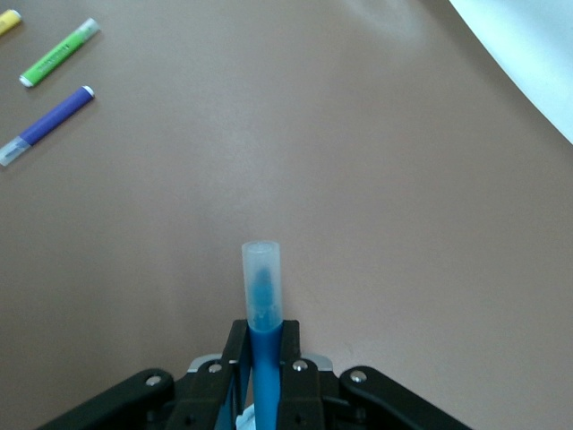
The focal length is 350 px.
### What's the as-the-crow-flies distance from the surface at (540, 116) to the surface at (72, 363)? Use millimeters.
The surface at (540, 116) and the surface at (72, 363) are 533 millimeters apart.

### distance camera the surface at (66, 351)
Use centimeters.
The camera sees the surface at (66, 351) at a depth of 29.4 centimeters.

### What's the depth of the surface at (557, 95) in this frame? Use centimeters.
The surface at (557, 95) appears at a camera distance of 40.0 centimeters.

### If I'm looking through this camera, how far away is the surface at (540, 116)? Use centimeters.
The camera is separated from the surface at (540, 116) by 38.8 centimeters.

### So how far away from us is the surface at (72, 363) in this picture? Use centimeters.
Seen from the camera, the surface at (72, 363) lies at a depth of 29.0 centimeters.

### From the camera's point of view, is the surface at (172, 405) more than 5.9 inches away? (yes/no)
no

